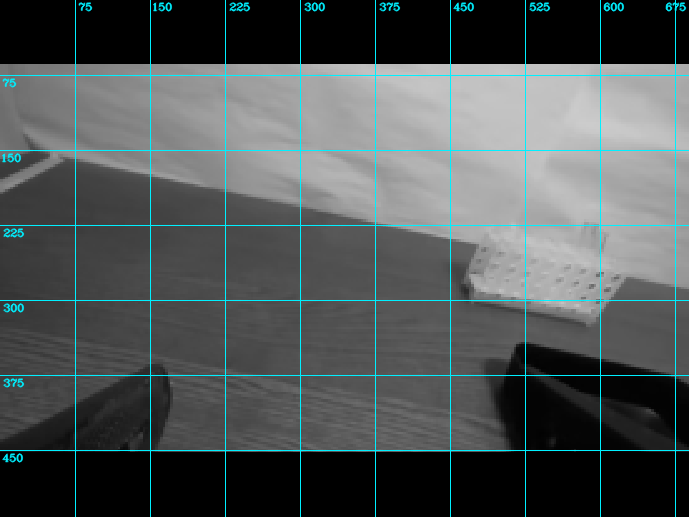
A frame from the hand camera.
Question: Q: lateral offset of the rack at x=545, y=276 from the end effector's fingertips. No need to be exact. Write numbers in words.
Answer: twenty-five centimetres to the right

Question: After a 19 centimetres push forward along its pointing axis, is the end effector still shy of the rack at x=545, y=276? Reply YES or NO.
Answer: YES

